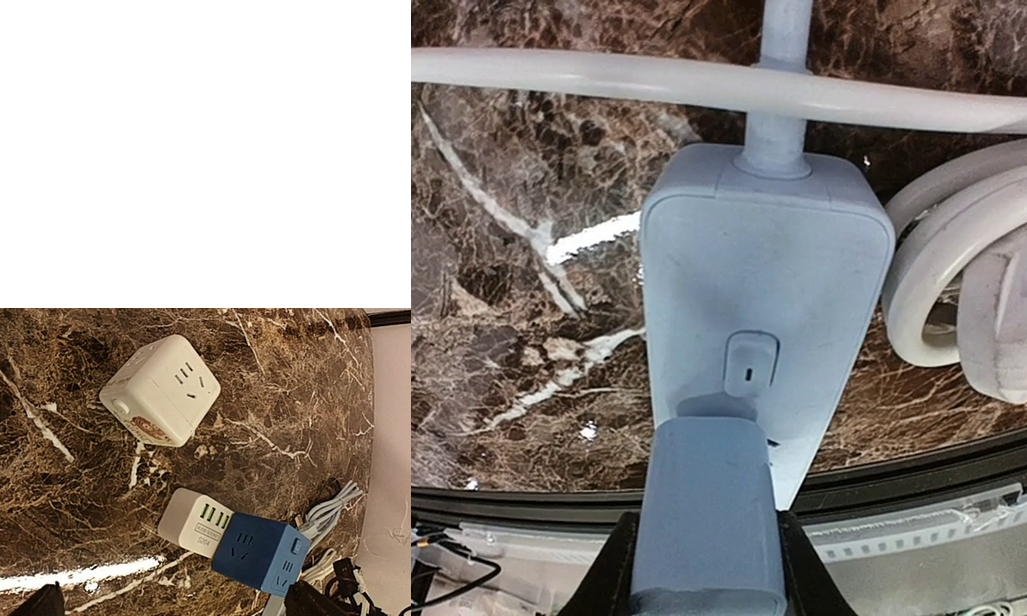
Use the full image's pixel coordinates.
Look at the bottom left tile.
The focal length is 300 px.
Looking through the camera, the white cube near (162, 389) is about 18cm away.
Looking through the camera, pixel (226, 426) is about 30cm away.
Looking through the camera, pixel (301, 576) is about 46cm away.
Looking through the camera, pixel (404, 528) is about 68cm away.
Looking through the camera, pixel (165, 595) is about 27cm away.
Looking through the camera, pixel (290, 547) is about 24cm away.
